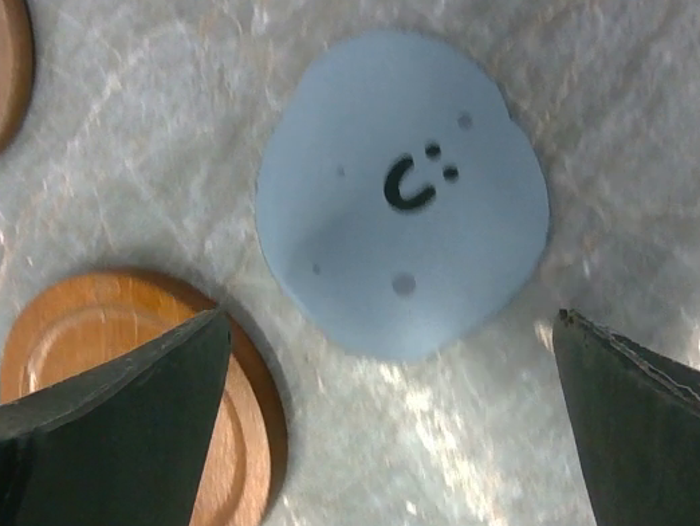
How broad is the blue-grey coaster seen at 404,192? Report lengths in mm.
Maybe 82 mm.
So how far is the ringed brown coaster seen at 107,310 from the blue-grey coaster seen at 404,192? Report lengths in mm.
Roughly 104 mm.
what is distance of the ringed brown coaster seen at 107,310 to the camera
Report lengths in mm.
Estimated at 184 mm.
Estimate the distance from the camera to the blue-grey coaster seen at 404,192. Report lengths in mm.
Roughly 158 mm from the viewpoint.
